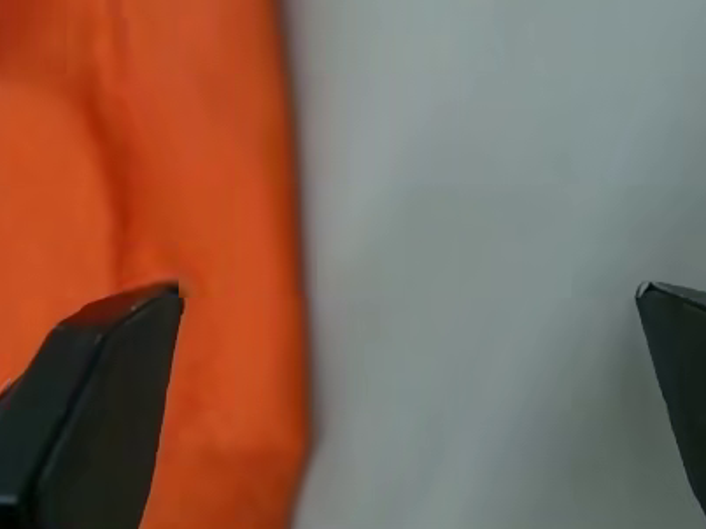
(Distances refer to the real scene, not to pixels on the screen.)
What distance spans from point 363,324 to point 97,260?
6.5 cm

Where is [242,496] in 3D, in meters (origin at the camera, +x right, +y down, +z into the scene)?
(-0.025, 0.052, 0.154)

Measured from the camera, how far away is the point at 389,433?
143 mm

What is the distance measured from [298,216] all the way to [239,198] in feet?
0.05

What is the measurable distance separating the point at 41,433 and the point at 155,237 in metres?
0.10

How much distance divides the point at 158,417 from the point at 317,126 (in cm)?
8.8

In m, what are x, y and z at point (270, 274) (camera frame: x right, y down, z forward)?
(-0.018, 0.002, 0.154)

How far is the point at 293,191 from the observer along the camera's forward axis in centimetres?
15.8

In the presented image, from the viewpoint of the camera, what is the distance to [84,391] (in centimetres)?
6.7

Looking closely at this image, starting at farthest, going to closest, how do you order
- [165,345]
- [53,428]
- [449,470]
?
[449,470] > [165,345] > [53,428]

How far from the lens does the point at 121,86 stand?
0.550 feet

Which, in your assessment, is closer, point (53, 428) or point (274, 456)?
point (53, 428)

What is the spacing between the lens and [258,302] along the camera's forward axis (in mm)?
154

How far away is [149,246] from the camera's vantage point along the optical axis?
6.18 inches

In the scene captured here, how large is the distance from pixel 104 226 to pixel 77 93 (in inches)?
1.31

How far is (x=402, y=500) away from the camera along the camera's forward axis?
0.14 metres

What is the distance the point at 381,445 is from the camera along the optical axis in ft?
0.47

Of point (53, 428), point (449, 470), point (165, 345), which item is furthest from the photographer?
point (449, 470)

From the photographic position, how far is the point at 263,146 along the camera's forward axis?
0.513ft

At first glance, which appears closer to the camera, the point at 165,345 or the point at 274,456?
the point at 165,345

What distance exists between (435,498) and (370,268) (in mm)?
49

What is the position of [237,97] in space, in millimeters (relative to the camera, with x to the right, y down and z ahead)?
(-27, -38, 158)
